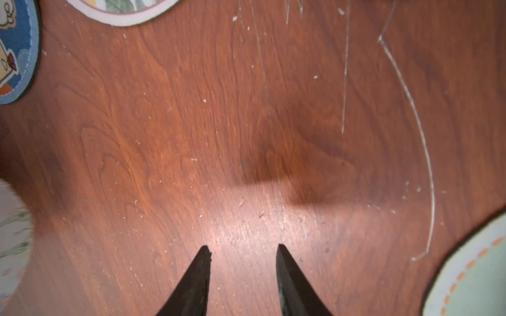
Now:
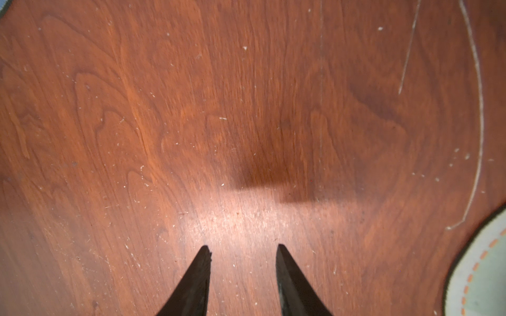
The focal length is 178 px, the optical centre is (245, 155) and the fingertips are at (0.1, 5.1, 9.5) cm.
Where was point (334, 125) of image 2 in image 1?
[288, 162]
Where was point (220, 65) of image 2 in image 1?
[187, 116]
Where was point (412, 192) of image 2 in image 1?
[370, 224]
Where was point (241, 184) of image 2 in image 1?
[215, 216]
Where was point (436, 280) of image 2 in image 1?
[410, 311]
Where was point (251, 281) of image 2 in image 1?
[235, 303]
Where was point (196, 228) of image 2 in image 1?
[184, 254]
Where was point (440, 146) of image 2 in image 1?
[390, 179]
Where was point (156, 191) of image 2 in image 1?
[149, 222]
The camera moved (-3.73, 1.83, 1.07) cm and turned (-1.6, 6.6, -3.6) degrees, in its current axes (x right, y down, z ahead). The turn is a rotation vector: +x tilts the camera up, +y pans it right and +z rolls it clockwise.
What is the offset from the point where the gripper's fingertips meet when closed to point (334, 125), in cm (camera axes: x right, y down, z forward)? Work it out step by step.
In image 1: (288, 162)
Lens distortion: small
Without the rotation = (288, 162) rotated by (1.6, -6.6, 3.6) degrees = (266, 159)
Disparity in x = 266 − 334 = -68 px
Pixels from centre = 266 − 245 = 21 px
Depth = (focal length × move right − pixels from centre × move ahead) / disparity = (178 × (-3.73) − 21 × 1.07) / (-68) = (-663.94 − 22.47) / (-68) = -686.41 / (-68) = 10.1 cm
Right of the camera = (x − centre x) × depth / focal length = (334 − 245) × 10.1 / 178 = 5.0 cm
Down from the camera = (y − centre y) × depth / focal length = (125 − 155) × 10.1 / 178 = -1.7 cm
Offset = (right, down, depth) − fingertips = (5.0, -1.7, 10.1) − (0.1, 5.1, 9.5) = (4.9, -6.8, 0.6) cm
Is that point where the fingertips would close? no
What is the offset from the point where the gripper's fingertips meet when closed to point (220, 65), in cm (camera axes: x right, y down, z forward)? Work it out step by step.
In image 1: (187, 116)
Lens distortion: small
Without the rotation = (187, 116) rotated by (1.6, -6.6, 3.6) degrees = (166, 104)
Disparity in x = 166 − 220 = -54 px
Pixels from centre = 166 − 245 = -79 px
Depth = (focal length × move right − pixels from centre × move ahead) / disparity = (178 × (-3.73) − (-79) × 1.07) / (-54) = (-663.94 − (-84.53)) / (-54) = -579.41 / (-54) = 10.7 cm
Right of the camera ≈ -1.5 cm
Down from the camera ≈ -5.0 cm
Offset = (right, down, depth) − fingertips = (-1.5, -5.0, 10.7) − (0.1, 5.1, 9.5) = (-1.6, -10.1, 1.2) cm
Is that point where the fingertips would close? no
